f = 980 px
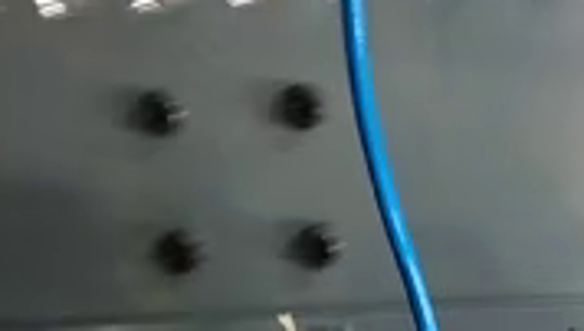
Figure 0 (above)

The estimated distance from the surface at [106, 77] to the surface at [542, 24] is four inches.
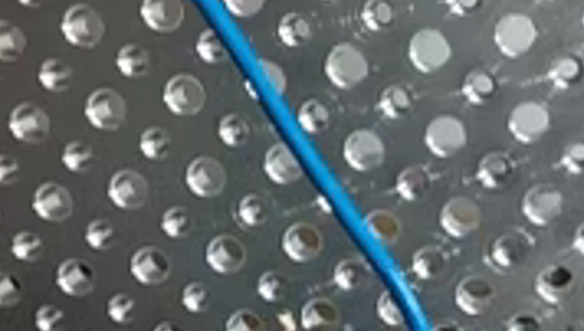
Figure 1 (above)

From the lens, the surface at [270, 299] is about ten inches away.
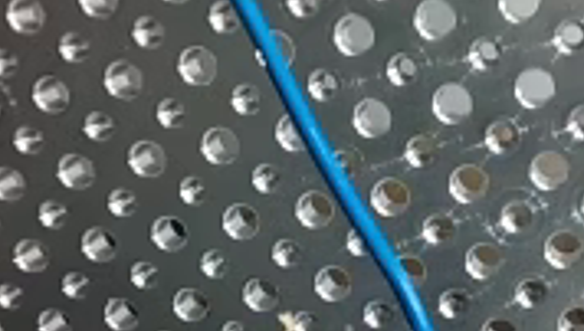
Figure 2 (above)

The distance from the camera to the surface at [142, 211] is ten inches.
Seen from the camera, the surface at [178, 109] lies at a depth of ten inches.
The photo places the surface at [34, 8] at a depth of ten inches.
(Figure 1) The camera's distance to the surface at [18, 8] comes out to ten inches.
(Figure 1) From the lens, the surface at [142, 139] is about ten inches away.
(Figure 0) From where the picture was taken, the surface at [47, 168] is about nine inches away.
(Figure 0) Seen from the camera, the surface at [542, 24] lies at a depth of eight inches.
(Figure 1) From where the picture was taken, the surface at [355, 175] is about nine inches away.
